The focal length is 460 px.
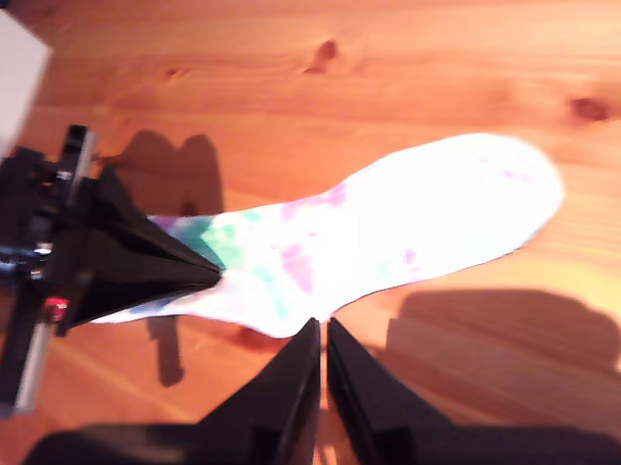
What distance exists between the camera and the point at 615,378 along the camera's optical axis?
190mm

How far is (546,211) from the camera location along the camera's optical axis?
222mm

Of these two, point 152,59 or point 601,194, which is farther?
point 152,59

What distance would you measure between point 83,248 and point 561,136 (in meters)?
0.238

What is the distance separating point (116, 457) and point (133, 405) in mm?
283

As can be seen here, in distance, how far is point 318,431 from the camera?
24.1 cm

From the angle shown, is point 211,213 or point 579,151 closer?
point 579,151

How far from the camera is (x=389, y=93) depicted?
0.934 feet

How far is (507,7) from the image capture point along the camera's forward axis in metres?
0.265

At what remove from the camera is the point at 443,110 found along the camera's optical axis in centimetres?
26.4

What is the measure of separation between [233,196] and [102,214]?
0.095 metres

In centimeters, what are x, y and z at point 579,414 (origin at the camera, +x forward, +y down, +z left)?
(19.2, 7.6, -11.2)

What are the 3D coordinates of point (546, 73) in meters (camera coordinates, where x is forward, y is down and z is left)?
(0.243, -0.083, -0.123)

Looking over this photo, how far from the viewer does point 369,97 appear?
29.0 cm

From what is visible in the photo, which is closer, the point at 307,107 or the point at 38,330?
the point at 38,330

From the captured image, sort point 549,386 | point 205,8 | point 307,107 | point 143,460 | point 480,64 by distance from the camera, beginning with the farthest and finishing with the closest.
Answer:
1. point 205,8
2. point 307,107
3. point 480,64
4. point 549,386
5. point 143,460

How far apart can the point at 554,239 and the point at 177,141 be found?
27.2 centimetres

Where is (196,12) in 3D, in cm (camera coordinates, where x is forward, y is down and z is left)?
(40.2, -18.9, 9.8)

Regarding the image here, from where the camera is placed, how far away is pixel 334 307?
250 mm

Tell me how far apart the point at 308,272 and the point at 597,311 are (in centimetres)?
14.1

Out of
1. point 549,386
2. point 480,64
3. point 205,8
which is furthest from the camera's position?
point 205,8

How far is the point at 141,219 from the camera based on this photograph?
0.850ft

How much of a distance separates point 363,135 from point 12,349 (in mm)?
211
